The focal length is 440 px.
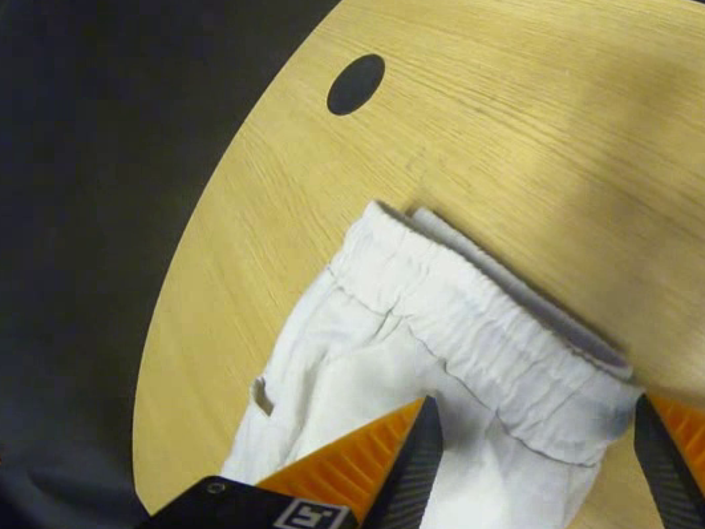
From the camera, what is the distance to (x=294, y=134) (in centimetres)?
32.5

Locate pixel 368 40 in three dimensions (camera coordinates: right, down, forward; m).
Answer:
(-0.003, -0.199, 0.301)

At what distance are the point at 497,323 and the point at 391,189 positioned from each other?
0.374 feet

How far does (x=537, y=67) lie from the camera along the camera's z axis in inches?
7.41

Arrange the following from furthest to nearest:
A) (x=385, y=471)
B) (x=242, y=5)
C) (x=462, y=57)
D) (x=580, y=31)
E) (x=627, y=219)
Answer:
(x=242, y=5) > (x=462, y=57) > (x=580, y=31) > (x=627, y=219) > (x=385, y=471)

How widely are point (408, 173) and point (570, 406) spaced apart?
159mm

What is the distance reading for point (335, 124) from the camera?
0.954ft

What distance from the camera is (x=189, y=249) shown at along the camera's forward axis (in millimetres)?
415

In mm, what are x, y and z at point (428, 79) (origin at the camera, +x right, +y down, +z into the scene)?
(40, -130, 240)

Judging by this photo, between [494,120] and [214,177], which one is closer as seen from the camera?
[494,120]

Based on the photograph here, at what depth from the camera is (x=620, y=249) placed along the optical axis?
0.464ft

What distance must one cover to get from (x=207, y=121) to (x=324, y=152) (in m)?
0.160

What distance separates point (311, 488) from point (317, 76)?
1.098 feet

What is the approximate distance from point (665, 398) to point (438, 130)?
18.9cm

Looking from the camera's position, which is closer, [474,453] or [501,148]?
[474,453]

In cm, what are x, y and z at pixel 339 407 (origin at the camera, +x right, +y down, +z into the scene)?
(-1.1, 7.6, 19.4)

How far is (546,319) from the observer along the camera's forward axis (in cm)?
15.2

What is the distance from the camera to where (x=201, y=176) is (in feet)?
1.335

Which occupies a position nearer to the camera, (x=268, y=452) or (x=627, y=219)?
(x=627, y=219)

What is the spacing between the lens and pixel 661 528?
0.339ft

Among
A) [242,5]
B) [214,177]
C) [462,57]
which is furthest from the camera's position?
[214,177]

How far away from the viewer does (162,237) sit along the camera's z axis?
41.7 cm

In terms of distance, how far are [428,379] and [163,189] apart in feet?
1.092
